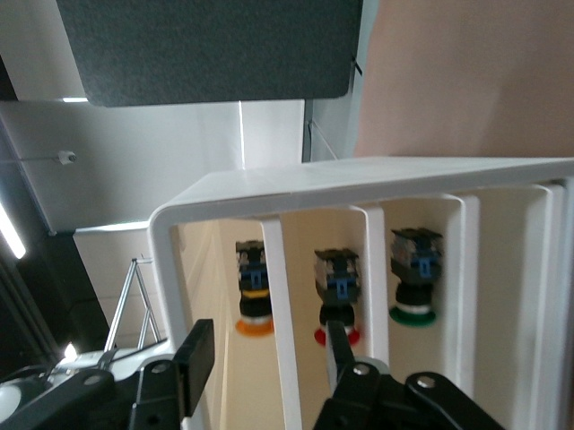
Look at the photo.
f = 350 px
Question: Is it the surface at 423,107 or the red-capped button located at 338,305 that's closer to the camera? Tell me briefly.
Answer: Should be the red-capped button located at 338,305.

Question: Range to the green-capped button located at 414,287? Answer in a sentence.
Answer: Its depth is about 283 millimeters.

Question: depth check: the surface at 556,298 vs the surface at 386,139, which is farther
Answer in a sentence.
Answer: The surface at 386,139 is deeper.

